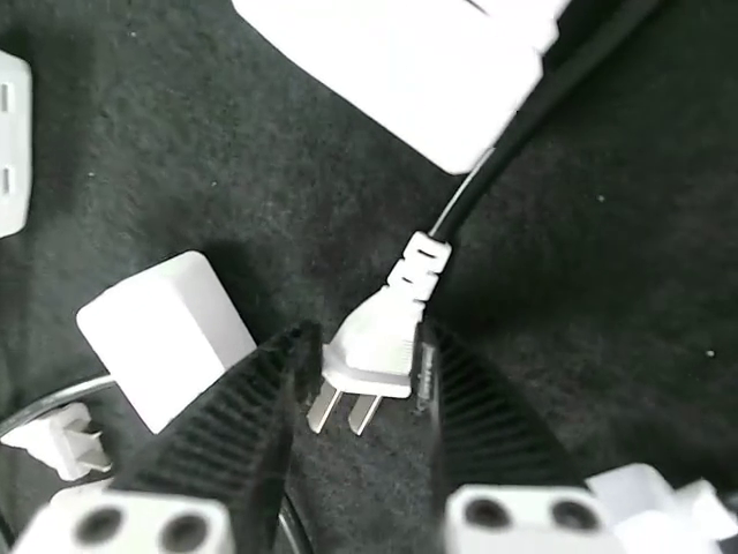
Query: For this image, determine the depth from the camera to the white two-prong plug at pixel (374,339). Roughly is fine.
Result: 12 centimeters
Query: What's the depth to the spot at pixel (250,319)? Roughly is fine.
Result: 14 centimeters
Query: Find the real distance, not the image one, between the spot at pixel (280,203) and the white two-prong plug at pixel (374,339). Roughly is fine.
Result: 4 centimeters
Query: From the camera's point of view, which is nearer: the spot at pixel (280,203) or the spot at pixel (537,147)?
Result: the spot at pixel (537,147)
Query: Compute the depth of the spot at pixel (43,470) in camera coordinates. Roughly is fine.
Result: 21 centimeters
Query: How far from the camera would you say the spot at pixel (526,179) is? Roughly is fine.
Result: 10 centimeters
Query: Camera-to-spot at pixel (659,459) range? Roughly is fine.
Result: 11 centimeters
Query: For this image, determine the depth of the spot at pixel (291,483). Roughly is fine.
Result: 16 centimeters
